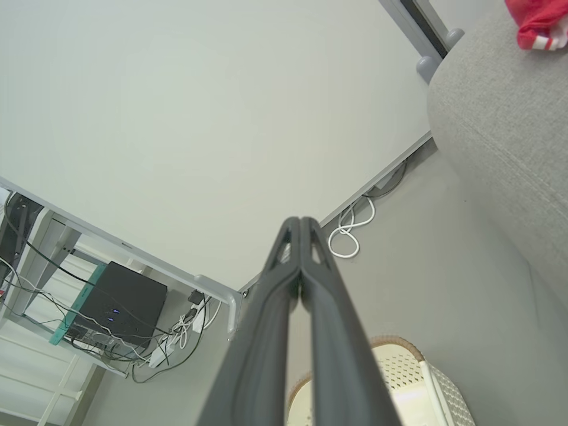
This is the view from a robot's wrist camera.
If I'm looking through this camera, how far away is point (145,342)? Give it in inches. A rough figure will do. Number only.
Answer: 76
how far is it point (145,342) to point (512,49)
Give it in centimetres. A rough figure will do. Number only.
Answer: 225
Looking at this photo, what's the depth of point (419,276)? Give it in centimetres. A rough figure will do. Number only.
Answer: 63
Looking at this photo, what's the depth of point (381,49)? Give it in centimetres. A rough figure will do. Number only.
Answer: 62
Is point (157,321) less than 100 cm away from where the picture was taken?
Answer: no
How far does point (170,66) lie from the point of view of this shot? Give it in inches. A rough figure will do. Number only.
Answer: 25
